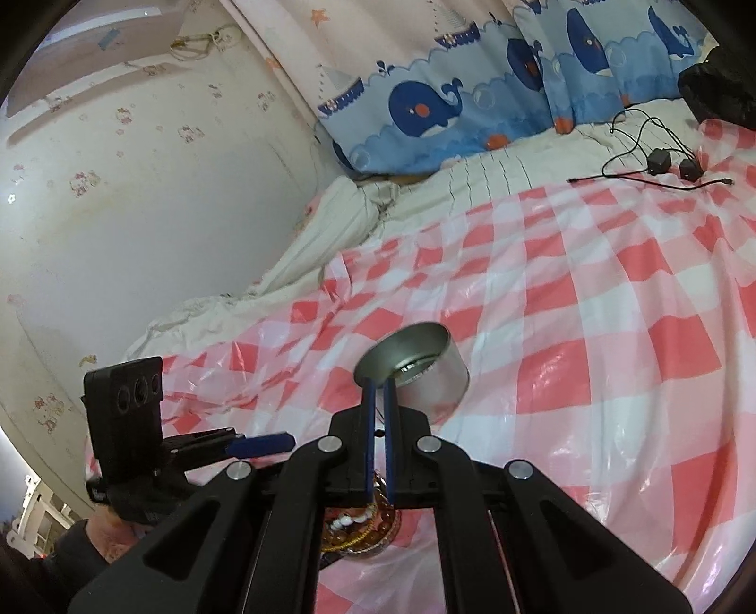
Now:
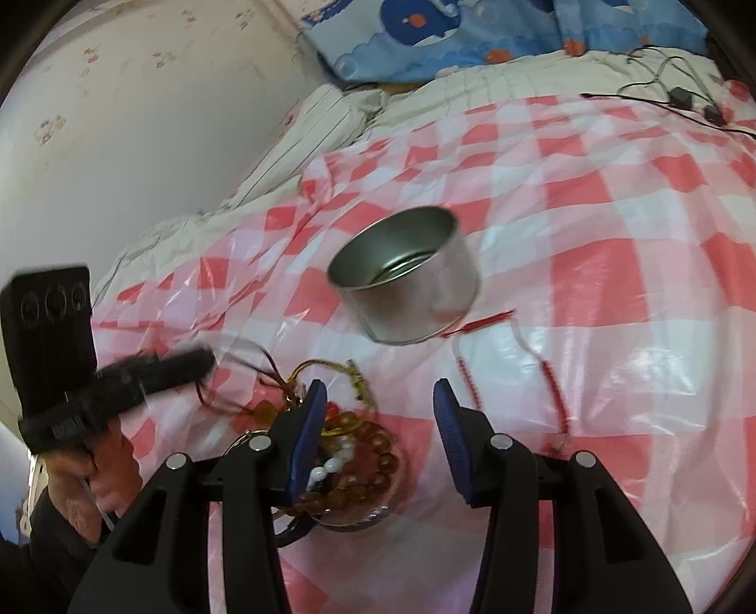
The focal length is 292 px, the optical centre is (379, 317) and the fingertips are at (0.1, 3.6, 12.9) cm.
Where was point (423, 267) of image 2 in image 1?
[426, 373]
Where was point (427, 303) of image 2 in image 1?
[428, 400]
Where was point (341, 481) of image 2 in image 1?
[361, 528]
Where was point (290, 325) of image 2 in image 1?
[321, 414]
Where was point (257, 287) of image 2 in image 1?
[287, 377]
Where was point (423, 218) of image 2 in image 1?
[426, 332]
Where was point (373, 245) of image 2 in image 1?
[388, 350]
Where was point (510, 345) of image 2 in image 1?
[485, 428]
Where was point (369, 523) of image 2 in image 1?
[375, 550]
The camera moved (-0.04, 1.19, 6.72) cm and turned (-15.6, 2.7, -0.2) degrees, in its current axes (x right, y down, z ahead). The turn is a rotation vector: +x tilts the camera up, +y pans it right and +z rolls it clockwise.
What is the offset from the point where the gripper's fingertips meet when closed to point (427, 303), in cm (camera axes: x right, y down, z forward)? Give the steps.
Match in image 1: (428, 400)
Lens distortion: too large to triangulate
Depth: about 17.1 cm
Right of the camera = (x - centre x) * depth / focal length = (427 - 379) * 17.1 / 292 = 2.8 cm
Down from the camera = (y - centre y) * depth / focal length = (303 - 317) * 17.1 / 292 = -0.8 cm
Offset = (right, down, depth) - fingertips = (2.8, -0.8, 17.1) - (0.1, 3.6, 12.9) = (2.7, -4.4, 4.2) cm
If I closed now, would that point be between the fingertips? no
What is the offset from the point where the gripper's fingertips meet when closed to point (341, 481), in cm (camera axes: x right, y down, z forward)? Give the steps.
Match in image 1: (361, 528)
Lens distortion: too large to triangulate
Depth: about 13.2 cm
Right of the camera: about -2.0 cm
Down from the camera: about 8.5 cm
Offset = (right, down, depth) - fingertips = (-2.0, 8.5, 13.2) - (0.1, 3.6, 12.9) = (-2.1, 4.9, 0.3) cm
If I closed now, would that point be between the fingertips? no
